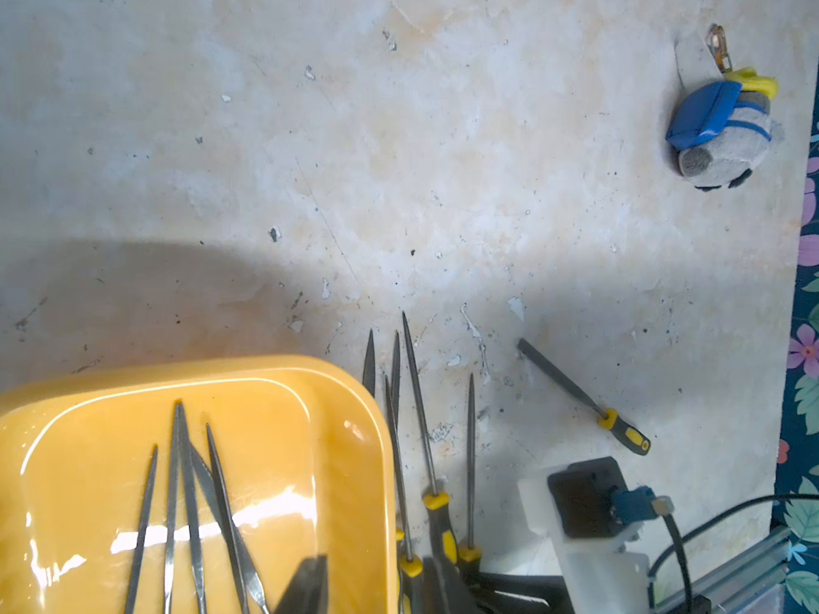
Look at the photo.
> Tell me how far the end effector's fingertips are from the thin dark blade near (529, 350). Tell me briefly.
0.241 m, roughly.
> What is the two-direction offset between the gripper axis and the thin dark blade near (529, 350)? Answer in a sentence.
Go 0.107 m right and 0.055 m down.
